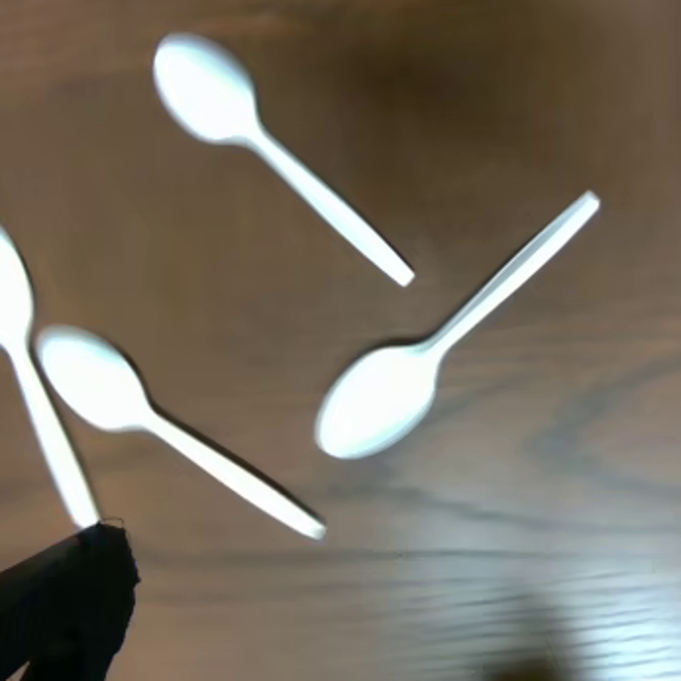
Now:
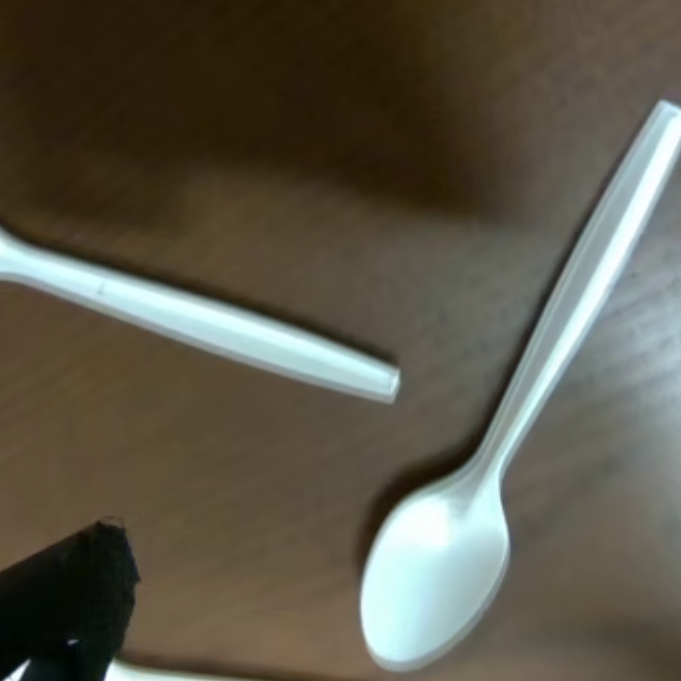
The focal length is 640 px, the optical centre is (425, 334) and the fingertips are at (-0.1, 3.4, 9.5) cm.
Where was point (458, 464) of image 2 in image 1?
[416, 346]
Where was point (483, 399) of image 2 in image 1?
[444, 314]
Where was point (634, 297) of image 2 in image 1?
[538, 293]
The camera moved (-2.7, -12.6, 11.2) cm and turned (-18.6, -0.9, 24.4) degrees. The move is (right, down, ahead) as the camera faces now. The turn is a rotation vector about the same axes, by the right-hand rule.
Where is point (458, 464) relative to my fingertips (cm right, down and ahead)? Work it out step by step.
Same point in image 1: (416, 346)
Lens distortion: small
Corrected for the turn = (416, 346) rotated by (18.6, 0.9, -24.4) degrees = (386, 139)
Shift in y = 139 - 464 = -325 px
Pixels from centre = 139 - 334 = -195 px
Depth = (focal length · move down - pixels from centre · move ahead) / shift = (640 · (-12.6) - (-195) · 11.2) / (-325) = (-8064 - (-2184)) / (-325) = -5880 / (-325) = 18.1 cm
Right of the camera = (x - centre x) · depth / focal length = (458 - 425) · 18.1 / 640 = 0.9 cm
Down from the camera = (y - centre y) · depth / focal length = (464 - 334) · 18.1 / 640 = 3.7 cm
Offset = (right, down, depth) - fingertips = (0.9, 3.7, 18.1) - (-0.1, 3.4, 9.5) = (1.0, 0.3, 8.6) cm
Would closing now pinch that exact spot? no
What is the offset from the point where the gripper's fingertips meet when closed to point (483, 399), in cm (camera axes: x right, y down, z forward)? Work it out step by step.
Same point in image 1: (444, 314)
Lens distortion: small
Corrected for the turn = (444, 314) rotated by (18.6, 0.9, -24.4) degrees = (399, 94)
Shift in y = 94 - 399 = -305 px
Pixels from centre = 94 - 334 = -240 px
Depth = (focal length · move down - pixels from centre · move ahead) / shift = (640 · (-12.6) - (-240) · 11.2) / (-305) = (-8064 - (-2688)) / (-305) = -5376 / (-305) = 17.6 cm
Right of the camera = (x - centre x) · depth / focal length = (483 - 425) · 17.6 / 640 = 1.6 cm
Down from the camera = (y - centre y) · depth / focal length = (399 - 334) · 17.6 / 640 = 1.8 cm
Offset = (right, down, depth) - fingertips = (1.6, 1.8, 17.6) - (-0.1, 3.4, 9.5) = (1.7, -1.6, 8.1) cm
Would closing now pinch that exact spot? no
